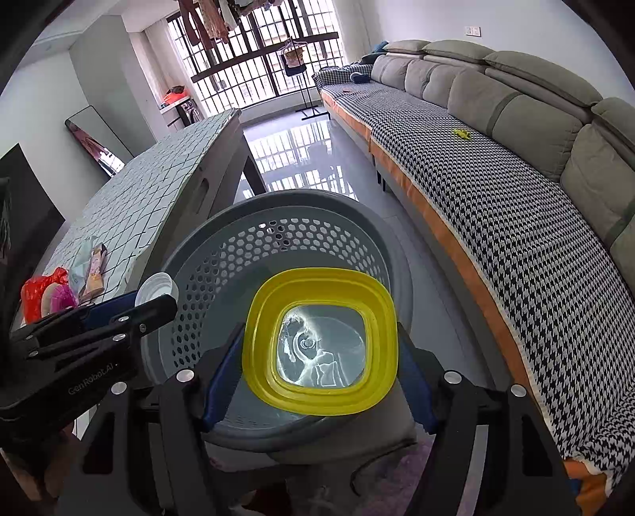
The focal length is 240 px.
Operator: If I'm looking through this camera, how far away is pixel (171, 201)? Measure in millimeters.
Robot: approx. 300 mm
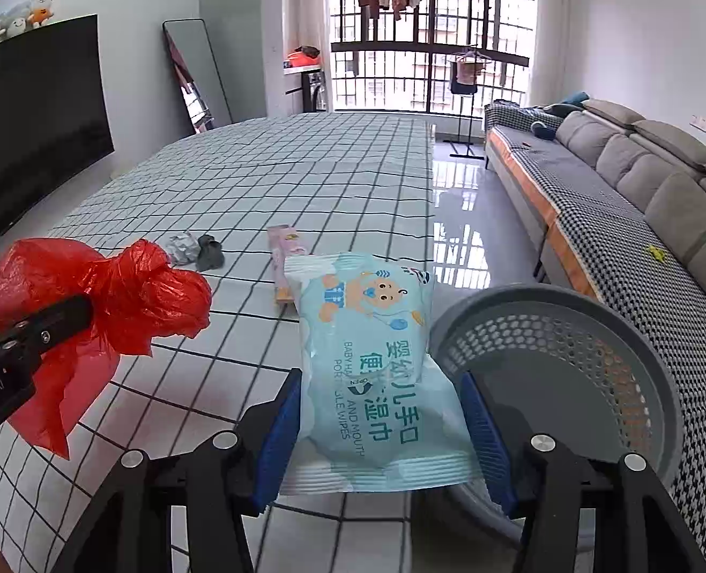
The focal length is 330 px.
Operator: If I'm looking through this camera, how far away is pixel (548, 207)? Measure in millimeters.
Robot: approx. 1154 mm
